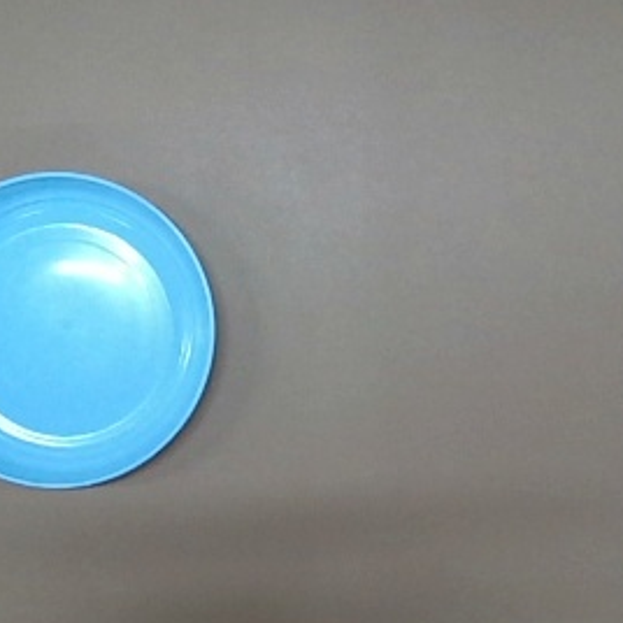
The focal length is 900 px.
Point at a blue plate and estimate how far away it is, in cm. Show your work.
Location: (56, 312)
Edge pixels: (58, 173), (58, 487)
Span in the image = 487 - 173 = 314 px
Physical span ≈ 19.8 cm
Distance from the camera = focal length × physical span / span in the image = 900 × 19.8 / 314 = 56.8 cm
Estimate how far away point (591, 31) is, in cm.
58.7
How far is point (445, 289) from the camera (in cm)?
58.8
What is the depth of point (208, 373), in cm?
56.8
